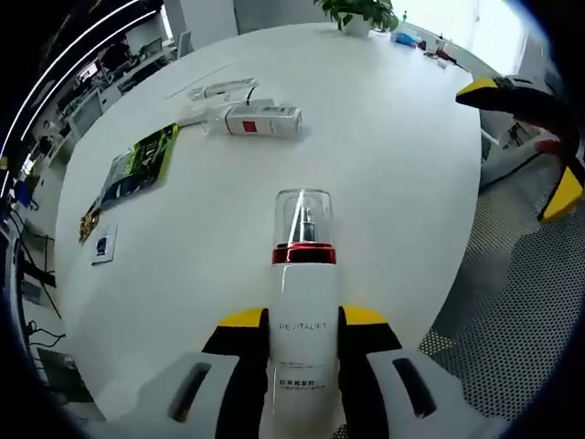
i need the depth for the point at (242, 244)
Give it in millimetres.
151 millimetres.
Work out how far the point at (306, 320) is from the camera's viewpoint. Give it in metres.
0.085 metres or so.
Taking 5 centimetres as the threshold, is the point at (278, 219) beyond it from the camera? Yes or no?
yes
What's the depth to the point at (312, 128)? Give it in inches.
That's 8.2 inches.
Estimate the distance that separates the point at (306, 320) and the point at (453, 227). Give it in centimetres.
approx 17.1 centimetres
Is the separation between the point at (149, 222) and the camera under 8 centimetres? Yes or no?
no
